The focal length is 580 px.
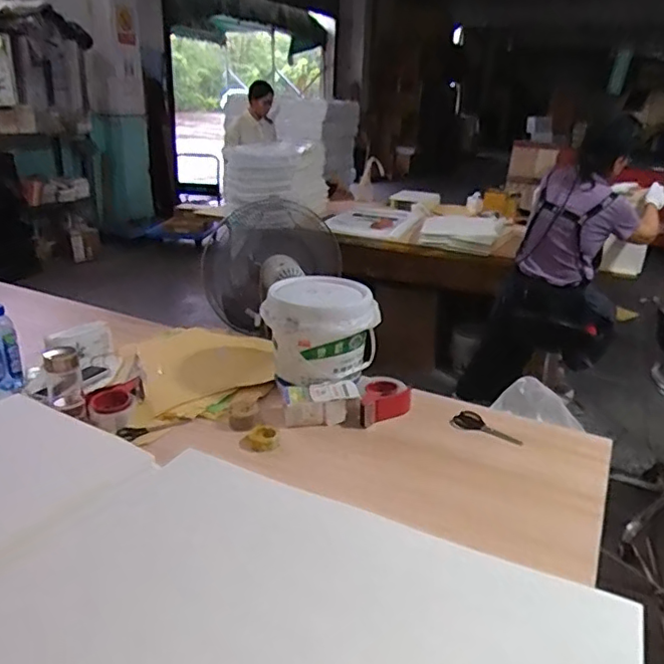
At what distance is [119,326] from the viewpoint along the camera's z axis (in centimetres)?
178.9

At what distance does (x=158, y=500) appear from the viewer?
0.648 m

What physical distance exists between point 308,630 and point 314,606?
0.87 inches

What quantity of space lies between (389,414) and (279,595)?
76.8 centimetres

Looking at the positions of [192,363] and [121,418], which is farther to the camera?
[192,363]

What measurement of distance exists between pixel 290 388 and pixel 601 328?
1558mm

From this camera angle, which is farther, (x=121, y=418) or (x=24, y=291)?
(x=24, y=291)

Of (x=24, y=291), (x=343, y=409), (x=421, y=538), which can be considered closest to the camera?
(x=421, y=538)

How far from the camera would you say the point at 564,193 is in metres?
2.164

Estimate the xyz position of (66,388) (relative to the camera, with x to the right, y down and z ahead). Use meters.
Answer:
(-0.634, 0.135, 1.413)

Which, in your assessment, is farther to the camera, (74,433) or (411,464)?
(411,464)

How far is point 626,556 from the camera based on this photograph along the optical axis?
1958mm

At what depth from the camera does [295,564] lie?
60.3cm

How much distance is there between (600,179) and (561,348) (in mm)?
702

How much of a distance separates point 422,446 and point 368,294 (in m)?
0.385

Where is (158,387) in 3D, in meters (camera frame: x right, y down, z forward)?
(-0.408, 0.130, 1.377)

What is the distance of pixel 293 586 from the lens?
0.593 metres

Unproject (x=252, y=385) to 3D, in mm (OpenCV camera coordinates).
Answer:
(-193, 130, 1421)

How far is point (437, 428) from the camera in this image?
1295mm

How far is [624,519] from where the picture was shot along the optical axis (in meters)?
2.030

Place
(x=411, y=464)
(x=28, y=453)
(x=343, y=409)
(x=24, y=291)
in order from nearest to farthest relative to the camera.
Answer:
(x=28, y=453), (x=411, y=464), (x=343, y=409), (x=24, y=291)

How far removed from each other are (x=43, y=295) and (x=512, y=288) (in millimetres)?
1773

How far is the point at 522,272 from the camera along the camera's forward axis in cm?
225.6
